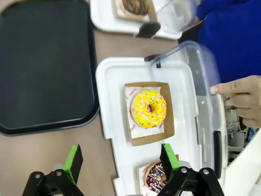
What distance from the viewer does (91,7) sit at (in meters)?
0.32

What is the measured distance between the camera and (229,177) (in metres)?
0.60

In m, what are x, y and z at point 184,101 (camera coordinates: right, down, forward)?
(0.173, 0.000, 0.447)

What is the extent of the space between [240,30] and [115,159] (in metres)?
0.56

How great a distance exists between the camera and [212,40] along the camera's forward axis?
476mm

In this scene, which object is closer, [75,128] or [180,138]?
[75,128]

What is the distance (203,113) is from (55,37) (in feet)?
1.58

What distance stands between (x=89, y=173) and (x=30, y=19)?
1.340ft

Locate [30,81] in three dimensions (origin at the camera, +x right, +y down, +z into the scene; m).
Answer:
(-0.217, -0.042, 0.268)

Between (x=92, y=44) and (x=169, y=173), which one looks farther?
(x=92, y=44)

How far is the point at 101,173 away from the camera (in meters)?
0.32

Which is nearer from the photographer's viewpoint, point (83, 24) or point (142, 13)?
point (83, 24)

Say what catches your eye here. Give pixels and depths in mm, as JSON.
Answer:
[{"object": "yellow donut", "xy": [149, 108], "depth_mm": 364}]

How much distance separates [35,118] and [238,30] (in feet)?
2.15

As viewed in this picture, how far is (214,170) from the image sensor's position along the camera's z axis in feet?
0.70

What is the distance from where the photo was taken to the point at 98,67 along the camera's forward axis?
1.037ft

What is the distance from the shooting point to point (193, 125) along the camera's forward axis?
442 mm

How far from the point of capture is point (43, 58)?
0.931 feet
